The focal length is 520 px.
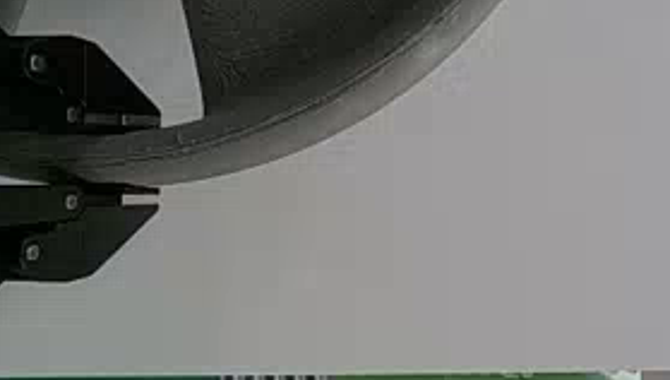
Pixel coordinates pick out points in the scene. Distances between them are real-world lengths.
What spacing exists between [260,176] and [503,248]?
0.560ft

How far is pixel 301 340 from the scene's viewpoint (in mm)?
358

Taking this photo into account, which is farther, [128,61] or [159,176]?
[128,61]

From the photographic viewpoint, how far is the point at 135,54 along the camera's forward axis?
0.35 metres

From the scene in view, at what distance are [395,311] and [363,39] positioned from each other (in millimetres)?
248

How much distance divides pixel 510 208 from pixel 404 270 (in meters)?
0.08

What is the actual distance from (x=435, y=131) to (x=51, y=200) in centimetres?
26.7

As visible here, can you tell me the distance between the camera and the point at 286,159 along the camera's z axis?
1.146 feet

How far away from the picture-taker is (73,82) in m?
0.12

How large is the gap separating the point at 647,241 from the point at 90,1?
1.348 feet

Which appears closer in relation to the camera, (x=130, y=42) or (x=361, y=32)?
(x=361, y=32)

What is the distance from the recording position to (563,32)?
0.34 m

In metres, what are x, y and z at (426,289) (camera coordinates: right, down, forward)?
(0.062, 0.067, 0.353)

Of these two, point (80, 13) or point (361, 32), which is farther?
point (80, 13)

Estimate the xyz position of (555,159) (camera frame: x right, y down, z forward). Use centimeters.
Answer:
(15.0, -2.0, 34.3)

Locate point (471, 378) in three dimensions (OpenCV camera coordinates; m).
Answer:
(0.329, 0.450, 1.246)

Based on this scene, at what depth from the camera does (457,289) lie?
0.35m

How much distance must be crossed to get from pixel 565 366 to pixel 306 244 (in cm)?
19.8

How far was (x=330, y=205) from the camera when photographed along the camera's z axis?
13.80 inches

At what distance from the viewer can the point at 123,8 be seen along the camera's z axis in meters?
0.35

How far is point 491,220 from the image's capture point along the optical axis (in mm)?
348
